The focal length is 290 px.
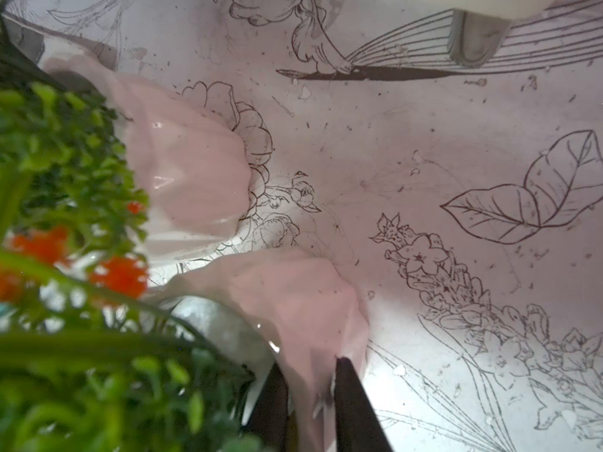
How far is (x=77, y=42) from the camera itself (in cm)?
23.5

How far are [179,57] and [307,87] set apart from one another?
0.099 metres

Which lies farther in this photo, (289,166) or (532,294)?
(289,166)

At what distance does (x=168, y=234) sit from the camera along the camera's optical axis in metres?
0.133

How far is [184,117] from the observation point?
134 millimetres

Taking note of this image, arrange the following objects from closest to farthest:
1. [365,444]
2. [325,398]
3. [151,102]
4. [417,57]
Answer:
[365,444], [325,398], [151,102], [417,57]

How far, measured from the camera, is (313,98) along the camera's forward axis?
16.5cm

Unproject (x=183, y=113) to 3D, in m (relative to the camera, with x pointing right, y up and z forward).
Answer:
(-0.054, 0.049, 0.135)

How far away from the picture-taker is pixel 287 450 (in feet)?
0.273

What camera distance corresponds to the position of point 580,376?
12.4cm

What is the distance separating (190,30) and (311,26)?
0.088 m

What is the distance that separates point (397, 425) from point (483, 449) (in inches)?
1.50

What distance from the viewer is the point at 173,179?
4.89 inches

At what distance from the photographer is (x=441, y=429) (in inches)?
5.68

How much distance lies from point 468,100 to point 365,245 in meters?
0.083

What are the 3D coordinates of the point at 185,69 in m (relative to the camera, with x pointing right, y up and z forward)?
(-0.078, 0.099, 0.197)

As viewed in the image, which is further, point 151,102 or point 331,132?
point 331,132

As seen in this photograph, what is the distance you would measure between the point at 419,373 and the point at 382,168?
0.320 feet

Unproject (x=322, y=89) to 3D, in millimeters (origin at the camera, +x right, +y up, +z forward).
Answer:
(12, 73, 163)

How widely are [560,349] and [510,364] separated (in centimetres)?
2.1

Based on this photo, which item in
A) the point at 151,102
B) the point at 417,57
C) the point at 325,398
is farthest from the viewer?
the point at 417,57

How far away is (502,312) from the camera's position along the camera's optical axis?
0.440 ft

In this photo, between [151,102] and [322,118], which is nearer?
[151,102]
